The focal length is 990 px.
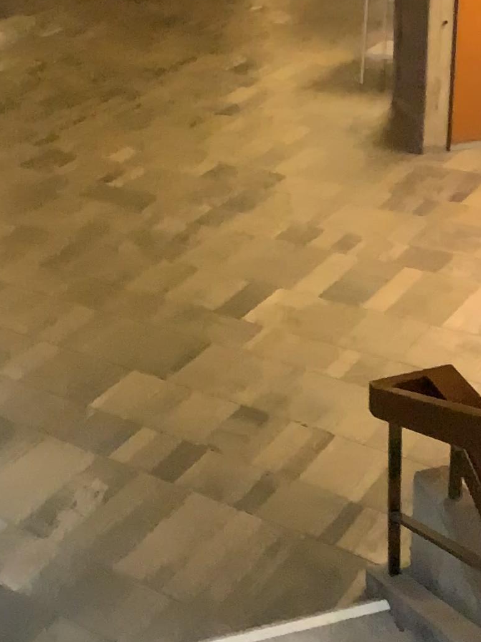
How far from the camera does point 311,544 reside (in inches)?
165

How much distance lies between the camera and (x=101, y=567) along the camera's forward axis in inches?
164

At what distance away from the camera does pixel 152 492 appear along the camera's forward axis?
4.61m

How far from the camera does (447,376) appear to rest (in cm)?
333

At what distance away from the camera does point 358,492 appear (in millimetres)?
4475

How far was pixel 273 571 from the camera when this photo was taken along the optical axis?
13.3ft
